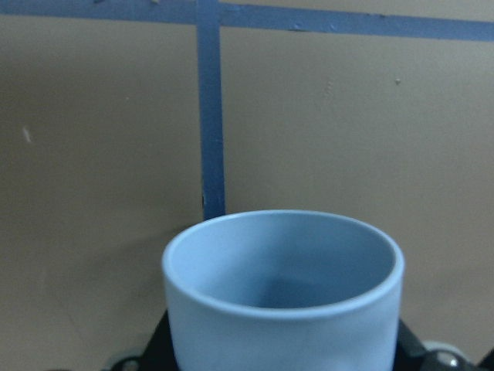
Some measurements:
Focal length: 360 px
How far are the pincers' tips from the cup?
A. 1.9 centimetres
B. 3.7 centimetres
A.
